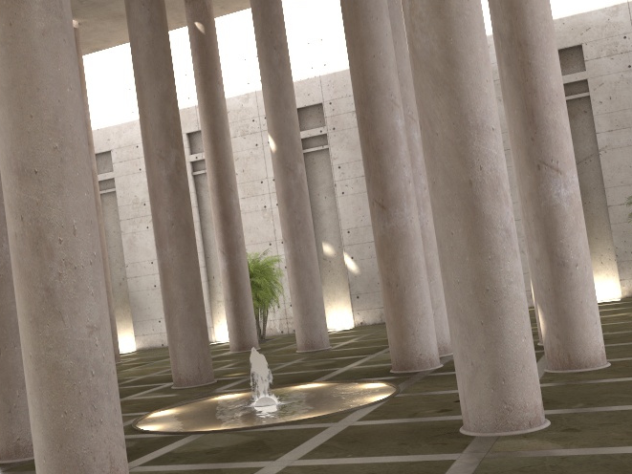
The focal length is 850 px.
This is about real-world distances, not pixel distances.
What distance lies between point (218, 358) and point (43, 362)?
14.9 meters

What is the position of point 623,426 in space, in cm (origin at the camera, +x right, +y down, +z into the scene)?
(283, 175, 803)

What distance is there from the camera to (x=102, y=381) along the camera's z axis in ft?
23.9

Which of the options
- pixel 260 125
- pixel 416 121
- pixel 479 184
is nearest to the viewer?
pixel 479 184

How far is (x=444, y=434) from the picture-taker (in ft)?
28.5

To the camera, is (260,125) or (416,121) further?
(260,125)

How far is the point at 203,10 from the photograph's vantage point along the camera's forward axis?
2354cm

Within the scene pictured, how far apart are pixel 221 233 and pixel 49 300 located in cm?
1615

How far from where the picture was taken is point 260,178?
28479 millimetres

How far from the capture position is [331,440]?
9109mm

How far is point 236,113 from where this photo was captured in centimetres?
2879

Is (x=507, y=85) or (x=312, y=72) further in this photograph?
(x=312, y=72)

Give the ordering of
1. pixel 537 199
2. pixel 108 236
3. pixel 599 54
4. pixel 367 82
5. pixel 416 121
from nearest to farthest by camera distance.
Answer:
pixel 537 199
pixel 367 82
pixel 416 121
pixel 599 54
pixel 108 236

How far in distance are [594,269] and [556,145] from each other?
1401 centimetres

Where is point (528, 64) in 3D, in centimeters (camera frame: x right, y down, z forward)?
(295, -240, 1203)

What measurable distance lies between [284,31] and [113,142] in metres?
11.6

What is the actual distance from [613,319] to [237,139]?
14501 mm

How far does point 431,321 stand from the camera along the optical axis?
1426cm

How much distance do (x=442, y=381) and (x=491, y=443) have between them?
4.50 meters

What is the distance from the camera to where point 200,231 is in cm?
2943

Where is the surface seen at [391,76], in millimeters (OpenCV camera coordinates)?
(1261, -2691, 14360)

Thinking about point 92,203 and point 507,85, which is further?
point 507,85

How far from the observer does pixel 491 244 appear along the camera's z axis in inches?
331
